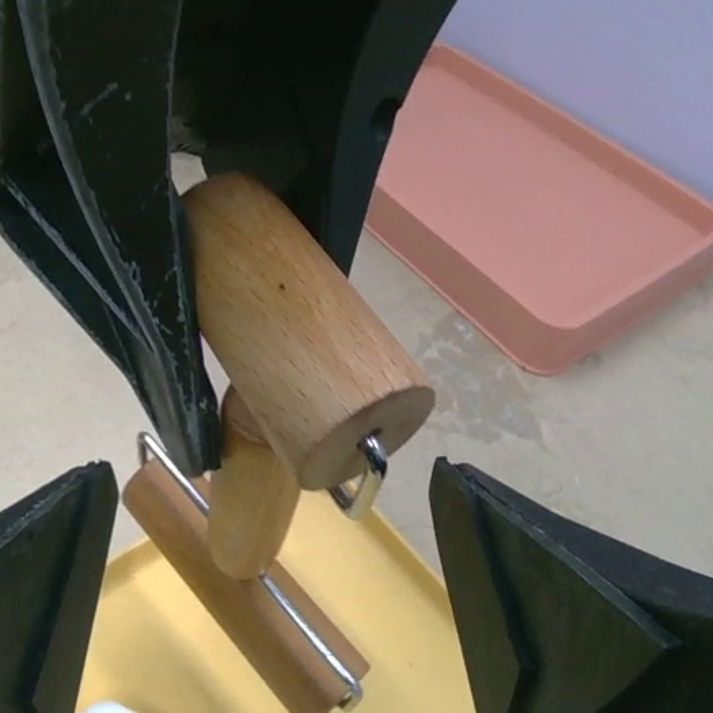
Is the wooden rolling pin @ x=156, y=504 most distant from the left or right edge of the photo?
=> right
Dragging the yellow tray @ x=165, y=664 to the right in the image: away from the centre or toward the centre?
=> toward the centre
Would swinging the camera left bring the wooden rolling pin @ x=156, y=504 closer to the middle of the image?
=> yes
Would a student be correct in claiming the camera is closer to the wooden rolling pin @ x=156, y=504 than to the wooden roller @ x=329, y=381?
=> no
